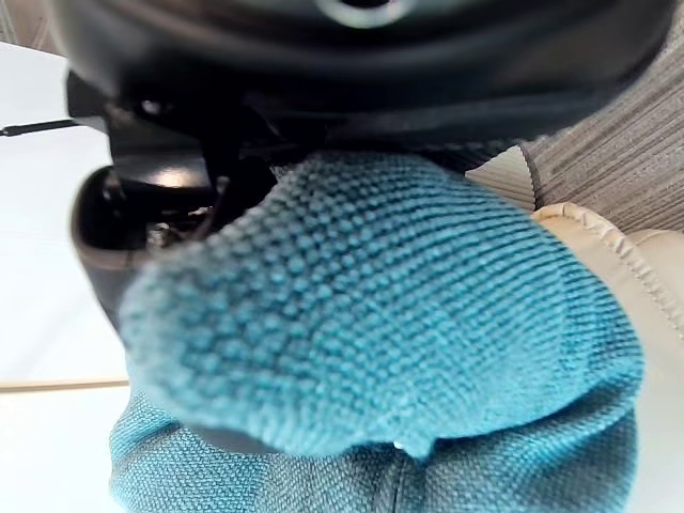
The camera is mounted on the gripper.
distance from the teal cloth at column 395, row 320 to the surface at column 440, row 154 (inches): 1.4
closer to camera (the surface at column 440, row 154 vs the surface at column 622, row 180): surface at column 440, row 154
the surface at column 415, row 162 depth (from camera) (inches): 2.4
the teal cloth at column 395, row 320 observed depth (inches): 2.1
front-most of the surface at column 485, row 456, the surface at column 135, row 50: surface at column 135, row 50
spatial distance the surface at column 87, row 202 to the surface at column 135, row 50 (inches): 1.3
